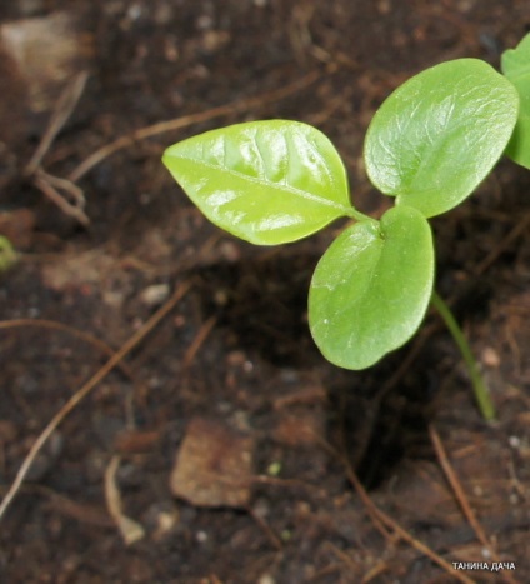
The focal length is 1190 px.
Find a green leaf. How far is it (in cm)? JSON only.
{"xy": [263, 180], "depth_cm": 15.9}
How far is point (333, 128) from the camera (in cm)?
23.1
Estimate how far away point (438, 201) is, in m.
0.153
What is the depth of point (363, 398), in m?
0.201
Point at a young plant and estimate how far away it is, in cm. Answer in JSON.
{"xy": [318, 194], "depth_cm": 15.9}
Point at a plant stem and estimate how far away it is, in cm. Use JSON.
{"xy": [466, 357], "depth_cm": 18.3}
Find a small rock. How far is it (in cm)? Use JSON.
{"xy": [213, 465], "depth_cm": 20.0}
